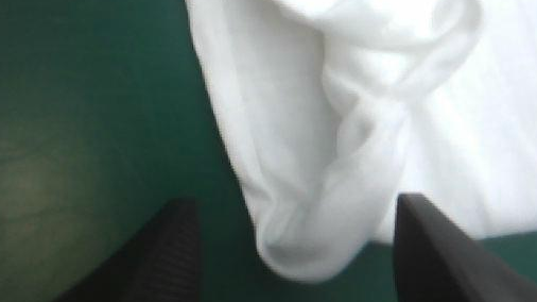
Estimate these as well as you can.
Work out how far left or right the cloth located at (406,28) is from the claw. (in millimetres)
right: 34 mm

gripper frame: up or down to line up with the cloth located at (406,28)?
up

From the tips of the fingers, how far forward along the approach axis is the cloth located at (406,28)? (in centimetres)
5.8 cm

